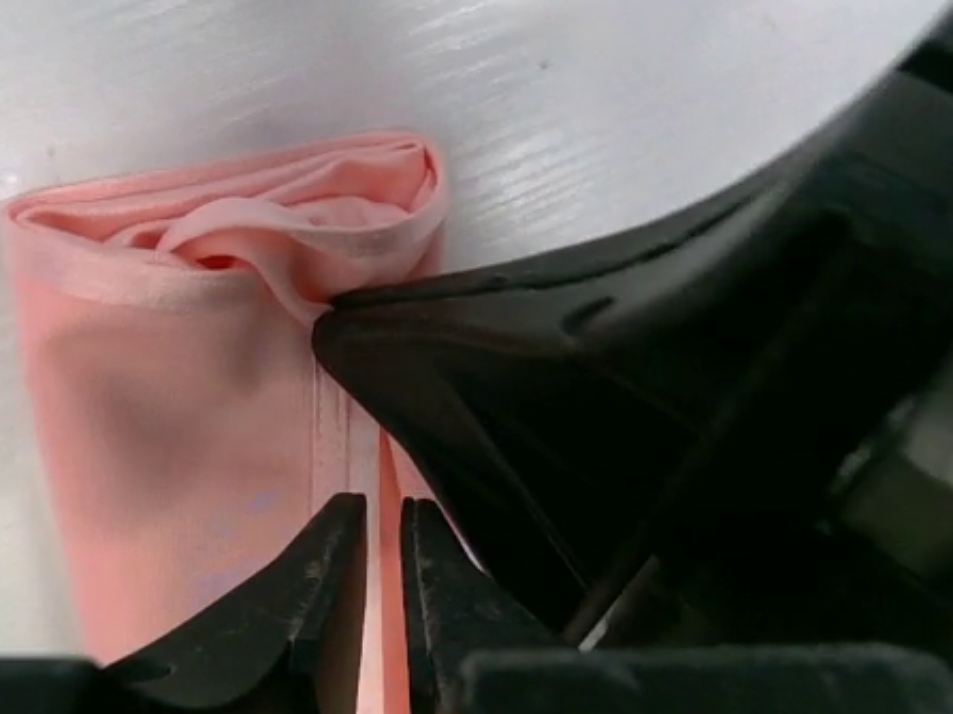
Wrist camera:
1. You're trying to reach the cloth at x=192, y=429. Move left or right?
left
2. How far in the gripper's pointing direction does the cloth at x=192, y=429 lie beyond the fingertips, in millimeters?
~24 mm
